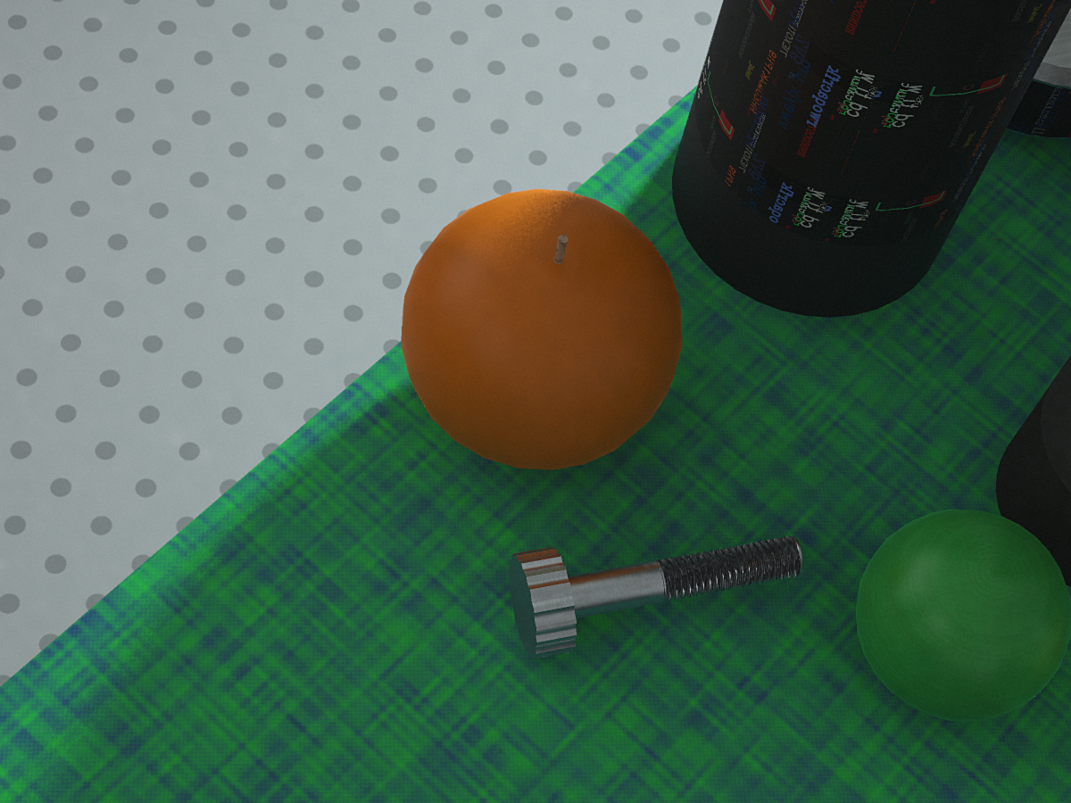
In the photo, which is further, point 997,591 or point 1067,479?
point 1067,479

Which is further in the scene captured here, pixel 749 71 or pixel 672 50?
pixel 672 50

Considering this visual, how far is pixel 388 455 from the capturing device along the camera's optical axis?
0.577 metres

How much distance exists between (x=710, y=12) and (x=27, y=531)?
798 millimetres

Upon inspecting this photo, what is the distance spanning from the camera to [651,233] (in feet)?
2.050

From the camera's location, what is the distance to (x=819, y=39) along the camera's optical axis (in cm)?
51.6

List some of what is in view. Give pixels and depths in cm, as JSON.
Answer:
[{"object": "bolt", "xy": [631, 586], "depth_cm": 54.5}]

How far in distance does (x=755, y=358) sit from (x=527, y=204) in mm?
102

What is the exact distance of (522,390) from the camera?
1.729 feet

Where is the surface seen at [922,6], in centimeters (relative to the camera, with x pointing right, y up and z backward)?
(9.4, 9.6, -49.1)

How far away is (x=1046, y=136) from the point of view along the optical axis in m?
0.654

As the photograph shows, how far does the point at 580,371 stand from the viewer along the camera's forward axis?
1.727 feet

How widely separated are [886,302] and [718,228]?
6.0cm

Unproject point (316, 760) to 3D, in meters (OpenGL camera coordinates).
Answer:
(-0.058, -0.095, -0.532)

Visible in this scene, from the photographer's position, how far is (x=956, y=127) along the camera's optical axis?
536 mm

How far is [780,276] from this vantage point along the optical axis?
60.2 centimetres

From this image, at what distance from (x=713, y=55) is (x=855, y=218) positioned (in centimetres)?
6.1
